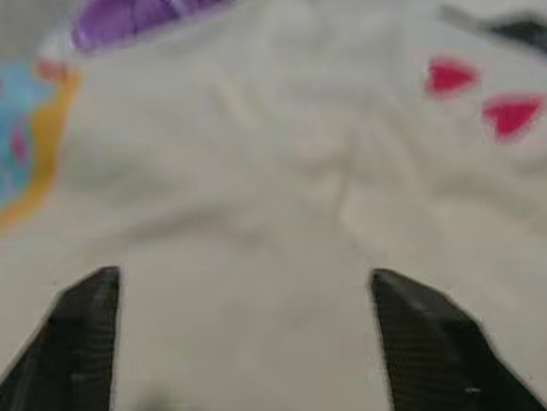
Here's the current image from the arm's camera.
The duvet at x=317, y=244 and the spot at x=147, y=65: which of them is farther from the lens? Answer: the spot at x=147, y=65
Is the spot at x=357, y=56 more remote from the camera than the spot at x=325, y=249? Answer: yes
Which lies at a shorter distance from the camera: the spot at x=515, y=45 or the spot at x=323, y=244? Answer: the spot at x=323, y=244
Checking: how far is the spot at x=340, y=116 from my camera right now, in mm? A rough figure will do. Say it as you would aloud. Answer: two hundred thirty-nine millimetres
I'd like the distance from the camera to the spot at x=259, y=189. I need it in mm. A rough figure will do. Say it as you would aloud. Answer: two hundred one millimetres
How much is the distance from the duvet at x=317, y=244 to the spot at x=515, y=45, in mm? A rough figure will do. Say it as you would aloud. Answer: one hundred sixty-five millimetres
How far is the spot at x=340, y=116 located from the spot at x=325, y=249, in mm? A rough figure will do. Say it as you would aloud. Answer: seventy-five millimetres
What distance separates the spot at x=147, y=65 from the spot at x=323, y=244, in mm? A rough figure will do. Say it as you would aloud. Answer: one hundred thirty-two millimetres
